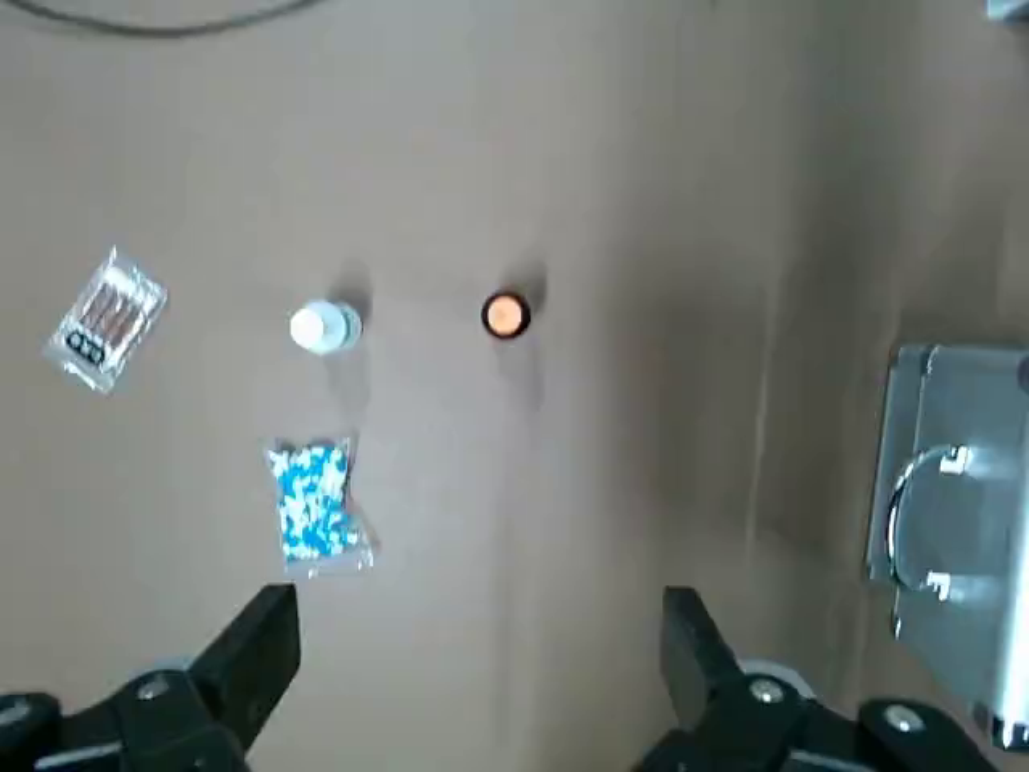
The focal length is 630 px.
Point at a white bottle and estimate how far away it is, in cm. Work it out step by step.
Pixel: (325, 328)
Edge pixels: (326, 299), (326, 354)
Size in pixels = 354 − 299 = 55 px
True size ≈ 4.9 cm
Distance from the camera = focal length × true size / size in pixels = 630 × 4.9 / 55 = 56.1 cm
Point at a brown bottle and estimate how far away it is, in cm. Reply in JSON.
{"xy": [504, 314], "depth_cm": 53.1}
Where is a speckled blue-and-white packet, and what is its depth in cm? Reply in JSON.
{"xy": [315, 504], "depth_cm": 64.1}
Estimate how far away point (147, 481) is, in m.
0.650
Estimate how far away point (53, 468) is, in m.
0.649
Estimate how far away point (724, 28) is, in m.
0.595
